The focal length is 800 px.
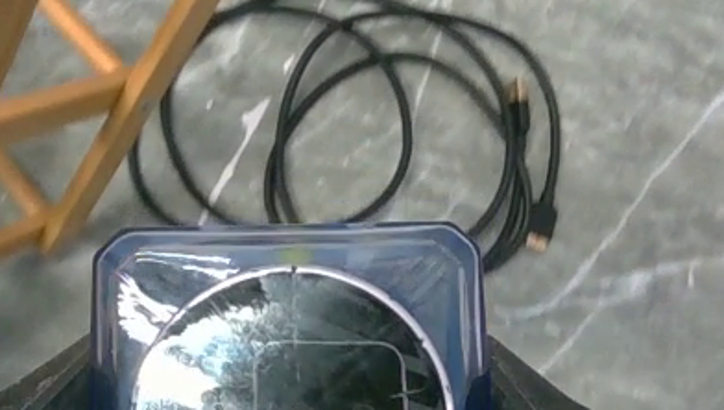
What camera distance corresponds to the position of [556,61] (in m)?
0.47

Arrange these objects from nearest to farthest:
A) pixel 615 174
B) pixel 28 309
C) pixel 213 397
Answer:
pixel 213 397 → pixel 28 309 → pixel 615 174

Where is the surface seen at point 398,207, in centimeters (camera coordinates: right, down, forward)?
(2.0, 0.2, 45.1)

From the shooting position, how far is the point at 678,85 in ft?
1.57

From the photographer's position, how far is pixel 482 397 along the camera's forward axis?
12.1 centimetres

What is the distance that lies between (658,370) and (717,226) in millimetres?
90

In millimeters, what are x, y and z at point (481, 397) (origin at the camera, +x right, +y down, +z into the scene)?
(18, 29, 121)

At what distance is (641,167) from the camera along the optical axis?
1.528ft

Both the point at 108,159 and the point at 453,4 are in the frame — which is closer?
the point at 108,159

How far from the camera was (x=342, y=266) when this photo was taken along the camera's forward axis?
121mm

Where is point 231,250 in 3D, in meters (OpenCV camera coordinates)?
(-0.020, 0.007, 0.122)

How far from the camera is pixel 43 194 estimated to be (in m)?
0.43

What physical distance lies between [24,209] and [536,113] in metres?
0.29

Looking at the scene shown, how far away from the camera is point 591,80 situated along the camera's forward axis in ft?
1.56

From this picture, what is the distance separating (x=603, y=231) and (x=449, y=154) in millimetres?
96

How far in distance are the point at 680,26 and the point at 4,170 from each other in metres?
0.39

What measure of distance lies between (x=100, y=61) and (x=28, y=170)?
0.11m

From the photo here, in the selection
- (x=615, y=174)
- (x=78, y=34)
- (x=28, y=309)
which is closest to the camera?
(x=78, y=34)

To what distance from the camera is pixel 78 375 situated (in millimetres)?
113

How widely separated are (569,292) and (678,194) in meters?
0.09

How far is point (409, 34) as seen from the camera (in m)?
0.47

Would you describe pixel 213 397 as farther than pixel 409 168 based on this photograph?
No

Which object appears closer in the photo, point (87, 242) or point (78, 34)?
point (78, 34)
